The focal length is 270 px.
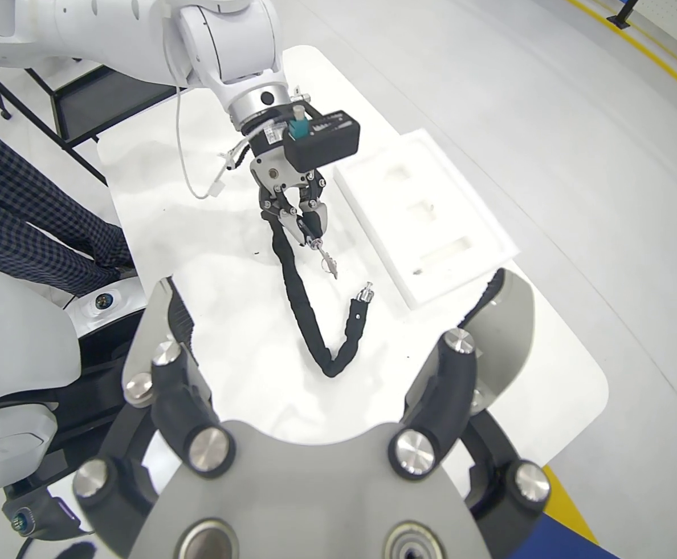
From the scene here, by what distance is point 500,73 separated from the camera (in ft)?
4.960

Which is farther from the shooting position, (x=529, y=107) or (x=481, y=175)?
(x=529, y=107)

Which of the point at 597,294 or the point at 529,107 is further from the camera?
the point at 529,107

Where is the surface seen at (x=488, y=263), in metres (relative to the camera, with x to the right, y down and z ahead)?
(0.241, -0.025, 0.459)

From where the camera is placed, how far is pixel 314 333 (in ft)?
1.445

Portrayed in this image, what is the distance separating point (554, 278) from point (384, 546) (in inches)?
55.59

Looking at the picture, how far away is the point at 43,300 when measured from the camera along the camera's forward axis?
0.380 metres

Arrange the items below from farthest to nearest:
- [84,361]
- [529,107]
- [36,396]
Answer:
[529,107], [84,361], [36,396]

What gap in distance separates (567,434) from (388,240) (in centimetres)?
40.7

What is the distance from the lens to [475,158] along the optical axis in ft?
4.360

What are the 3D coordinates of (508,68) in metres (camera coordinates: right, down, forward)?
(1.001, -1.237, 1.527)

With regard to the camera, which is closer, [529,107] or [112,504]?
[112,504]

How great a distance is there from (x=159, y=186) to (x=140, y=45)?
0.334 meters

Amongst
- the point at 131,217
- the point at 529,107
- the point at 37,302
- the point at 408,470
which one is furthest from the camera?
the point at 529,107

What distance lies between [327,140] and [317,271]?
275 mm

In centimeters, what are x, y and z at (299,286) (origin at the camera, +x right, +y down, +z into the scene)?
(-7.3, 1.4, 46.3)

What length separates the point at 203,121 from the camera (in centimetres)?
58.7

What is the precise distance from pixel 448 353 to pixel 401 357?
386 mm

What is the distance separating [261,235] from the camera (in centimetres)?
50.3

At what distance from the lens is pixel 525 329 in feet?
0.301

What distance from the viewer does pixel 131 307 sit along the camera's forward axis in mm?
686

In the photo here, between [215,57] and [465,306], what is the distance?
48.7cm

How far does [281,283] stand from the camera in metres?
0.478
